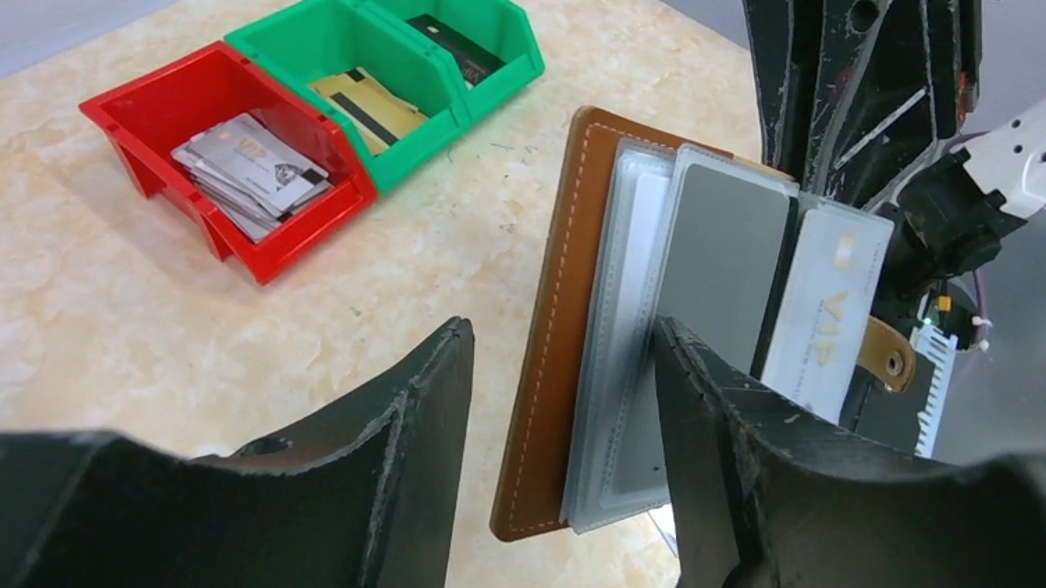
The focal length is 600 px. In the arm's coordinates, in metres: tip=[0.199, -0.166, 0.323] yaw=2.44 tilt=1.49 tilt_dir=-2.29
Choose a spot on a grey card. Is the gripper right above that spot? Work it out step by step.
Grey card: pixel (722, 270)
Where the gripper would land: (563, 332)
Offset right in the image ≈ 0.040 m
Offset up in the image ≈ 0.017 m
Image right, in the arm's axes = (cos(yaw), sin(yaw)) = (cos(2.44), sin(2.44)) = (-0.764, 0.645)
Image up, in the arm's axes = (-sin(yaw), cos(yaw)) = (-0.645, -0.764)
Move = offset right × image right + offset up × image up = 0.040 × (-0.764, 0.645) + 0.017 × (-0.645, -0.764) = (-0.042, 0.013) m
Target = tip + move = (0.199, -0.166) + (-0.042, 0.013) = (0.157, -0.153) m
Distance to move = √((-0.042)² + 0.013²) = 0.044 m
Lined up (within 0.02 m)? 0.044 ≥ 0.02, so no
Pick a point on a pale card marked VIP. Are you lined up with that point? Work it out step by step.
Pale card marked VIP: pixel (826, 310)
Where the gripper would land: (563, 332)
Offset right in the image ≈ 0.084 m
Offset up in the image ≈ 0.023 m
Image right, in the arm's axes = (cos(yaw), sin(yaw)) = (cos(2.44), sin(2.44)) = (-0.764, 0.645)
Image up, in the arm's axes = (-sin(yaw), cos(yaw)) = (-0.645, -0.764)
Move = offset right × image right + offset up × image up = 0.084 × (-0.764, 0.645) + 0.023 × (-0.645, -0.764) = (-0.079, 0.037) m
Target = tip + move = (0.199, -0.166) + (-0.079, 0.037) = (0.120, -0.129) m
Distance to move = √((-0.079)² + 0.037²) = 0.087 m
Lined up (within 0.02 m)? 0.087 ≥ 0.02, so no
